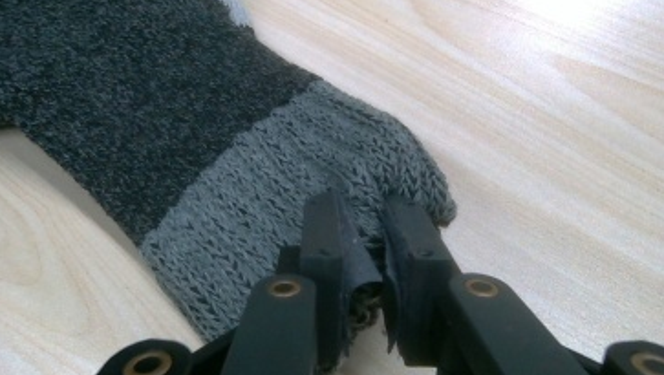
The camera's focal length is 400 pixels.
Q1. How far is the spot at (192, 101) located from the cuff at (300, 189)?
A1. ~0.059 m

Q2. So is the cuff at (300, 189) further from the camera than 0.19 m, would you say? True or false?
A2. false

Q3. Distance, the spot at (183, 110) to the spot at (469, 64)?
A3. ~0.117 m

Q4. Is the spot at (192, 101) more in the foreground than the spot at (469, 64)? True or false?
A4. true

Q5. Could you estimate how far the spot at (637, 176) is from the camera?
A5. ~0.146 m

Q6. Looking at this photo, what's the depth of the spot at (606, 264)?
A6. ~0.134 m

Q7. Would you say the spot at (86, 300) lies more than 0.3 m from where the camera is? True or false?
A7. false

